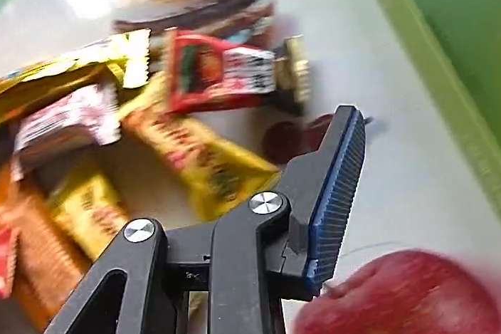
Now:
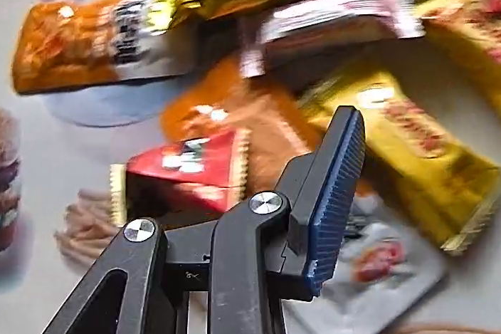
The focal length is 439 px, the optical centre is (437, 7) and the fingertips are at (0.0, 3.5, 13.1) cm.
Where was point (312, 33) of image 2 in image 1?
[42, 142]
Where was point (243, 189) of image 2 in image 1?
[12, 279]
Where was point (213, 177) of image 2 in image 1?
out of view
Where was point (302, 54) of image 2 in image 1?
[45, 159]
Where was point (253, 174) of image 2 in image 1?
[24, 264]
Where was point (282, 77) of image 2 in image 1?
[37, 180]
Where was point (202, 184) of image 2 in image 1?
out of view
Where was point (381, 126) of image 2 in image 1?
[88, 229]
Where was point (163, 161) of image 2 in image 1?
out of view
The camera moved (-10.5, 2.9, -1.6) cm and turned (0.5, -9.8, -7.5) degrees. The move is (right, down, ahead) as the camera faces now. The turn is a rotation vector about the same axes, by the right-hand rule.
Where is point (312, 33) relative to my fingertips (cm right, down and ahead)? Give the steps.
In image 1: (42, 142)
Lens distortion: too large to triangulate
Depth ~ 16.7 cm
Right of the camera = (x - centre x) * depth / focal length = (312 - 437) * 16.7 / 439 = -4.8 cm
Down from the camera = (y - centre y) * depth / focal length = (33 - 7) * 16.7 / 439 = 1.0 cm
Offset = (right, down, depth) - fingertips = (-4.8, 1.0, 16.7) - (0.0, 3.5, 13.1) = (-4.8, -2.5, 3.6) cm
Would closing now pinch that exact spot? no
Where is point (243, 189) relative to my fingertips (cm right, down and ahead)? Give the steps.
In image 1: (12, 279)
Lens distortion: too large to triangulate
Depth ~ 13.0 cm
Right of the camera ~ -6.6 cm
Down from the camera ~ 6.2 cm
Offset = (right, down, depth) - fingertips = (-6.6, 6.2, 13.0) - (0.0, 3.5, 13.1) = (-6.6, 2.7, -0.1) cm
Would closing now pinch that exact spot? no
